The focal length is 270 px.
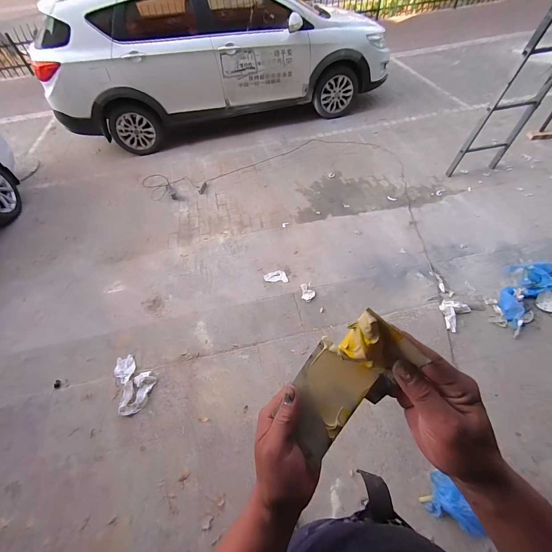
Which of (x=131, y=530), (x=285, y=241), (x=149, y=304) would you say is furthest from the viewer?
(x=285, y=241)

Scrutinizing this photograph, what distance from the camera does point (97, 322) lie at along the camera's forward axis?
183.1 cm

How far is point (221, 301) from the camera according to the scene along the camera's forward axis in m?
1.894

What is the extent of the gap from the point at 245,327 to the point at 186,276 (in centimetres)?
76.4

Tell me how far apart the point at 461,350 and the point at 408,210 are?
1.403m

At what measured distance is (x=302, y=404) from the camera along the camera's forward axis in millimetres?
318

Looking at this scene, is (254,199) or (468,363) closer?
(468,363)

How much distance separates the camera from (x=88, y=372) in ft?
5.303

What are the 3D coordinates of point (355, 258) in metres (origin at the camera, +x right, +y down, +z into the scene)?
(0.604, -0.133, 2.048)

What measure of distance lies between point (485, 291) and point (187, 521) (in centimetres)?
207.8

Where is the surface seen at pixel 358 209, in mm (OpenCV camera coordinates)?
(787, -633, 2594)

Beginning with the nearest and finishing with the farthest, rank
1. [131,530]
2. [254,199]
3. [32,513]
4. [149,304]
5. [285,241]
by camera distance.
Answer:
[131,530]
[32,513]
[149,304]
[285,241]
[254,199]

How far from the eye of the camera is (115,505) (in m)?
1.245

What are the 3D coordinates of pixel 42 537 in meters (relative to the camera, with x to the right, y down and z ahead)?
(-1.037, 1.161, 1.203)

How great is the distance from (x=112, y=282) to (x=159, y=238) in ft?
1.958

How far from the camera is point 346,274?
1.949 metres

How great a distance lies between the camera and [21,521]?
1.280 metres

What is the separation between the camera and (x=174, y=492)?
4.167ft

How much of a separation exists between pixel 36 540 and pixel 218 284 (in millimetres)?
1524

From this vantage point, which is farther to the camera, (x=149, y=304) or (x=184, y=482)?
(x=149, y=304)

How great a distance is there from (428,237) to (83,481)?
9.003ft

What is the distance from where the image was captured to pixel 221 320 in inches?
70.17

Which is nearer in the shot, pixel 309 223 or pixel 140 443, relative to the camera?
pixel 140 443
